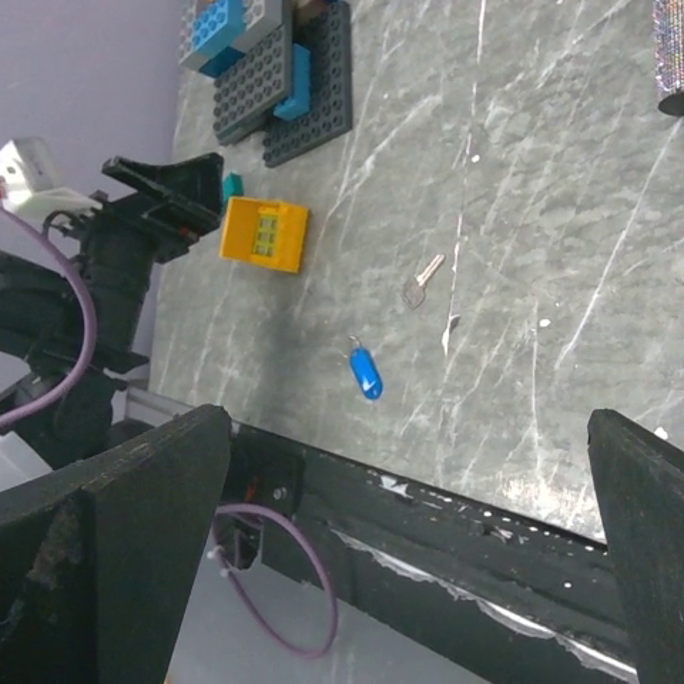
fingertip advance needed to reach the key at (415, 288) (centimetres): 27.8
